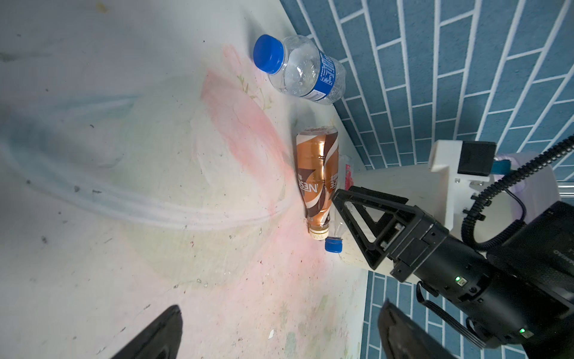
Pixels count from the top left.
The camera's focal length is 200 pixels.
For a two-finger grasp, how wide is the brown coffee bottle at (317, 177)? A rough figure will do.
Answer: around 6 cm
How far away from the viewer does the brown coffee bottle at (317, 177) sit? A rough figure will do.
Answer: around 27 cm
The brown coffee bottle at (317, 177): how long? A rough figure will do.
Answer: around 17 cm
